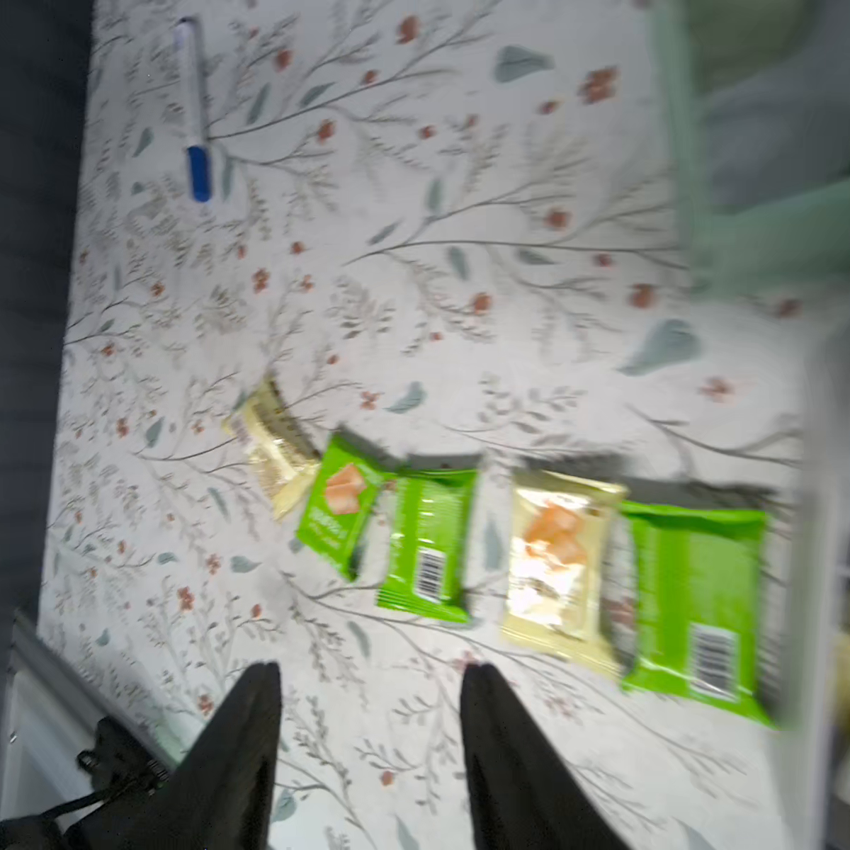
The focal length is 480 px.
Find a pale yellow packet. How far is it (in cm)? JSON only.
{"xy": [562, 506], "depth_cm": 22.0}
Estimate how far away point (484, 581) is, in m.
0.257
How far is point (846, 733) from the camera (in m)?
0.162
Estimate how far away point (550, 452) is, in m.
0.241
